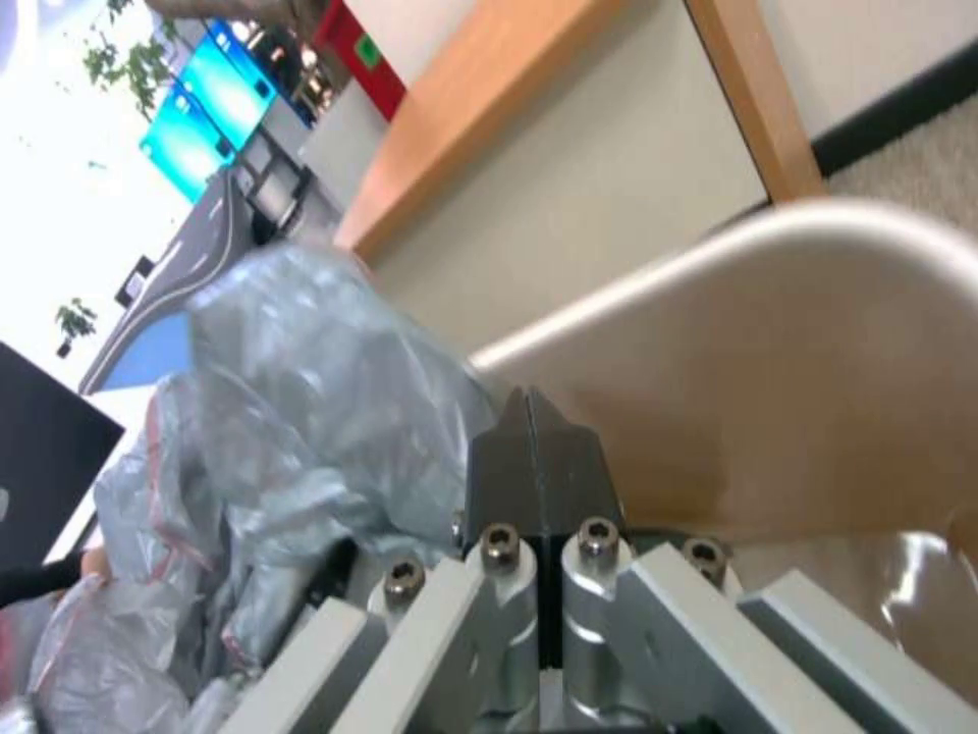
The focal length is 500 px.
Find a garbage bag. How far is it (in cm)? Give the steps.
Location: (100, 679)
Edges: (35, 654), (171, 654)
Span in the image = 171 − 35 = 136 px
Actual span ≈ 20.1 cm
Depth = focal length × actual span / span in the image = 500 × 20.1 / 136 = 73.9 cm
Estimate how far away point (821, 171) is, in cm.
68.4
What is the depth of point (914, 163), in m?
0.612
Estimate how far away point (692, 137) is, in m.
0.337
